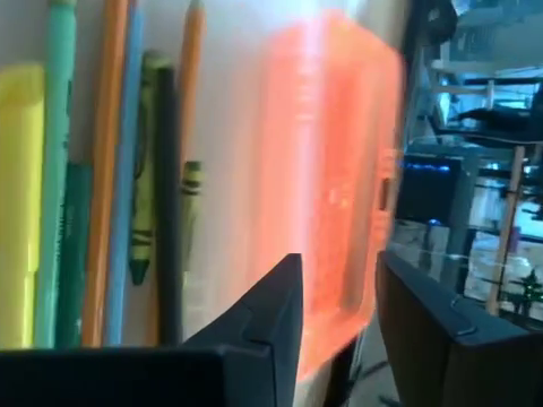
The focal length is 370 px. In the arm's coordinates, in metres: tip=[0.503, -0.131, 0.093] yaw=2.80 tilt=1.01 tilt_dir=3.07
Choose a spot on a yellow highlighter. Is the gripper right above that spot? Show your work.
Yellow highlighter: pixel (11, 204)
Spot straight below the gripper: (169, 236)
Error right in the picture ≈ -0.052 m
Error up in the picture ≈ 0.019 m
Picture right, in the arm's axes = (cos(yaw), sin(yaw)) = (cos(2.80), sin(2.80)) = (-0.942, 0.335)
Picture up, in the arm's axes = (-sin(yaw), cos(yaw)) = (-0.335, -0.942)
Move = error right × picture right + error up × picture up = -0.052 × (-0.942, 0.335) + 0.019 × (-0.335, -0.942) = (0.043, -0.035) m
Goal = tip + move = (0.503, -0.131) + (0.043, -0.035) = (0.546, -0.166) m
Distance to move = √(0.043² + (-0.035)²) = 0.055 m
Lined up (within 0.02 m)? 0.055 ≥ 0.02, so no
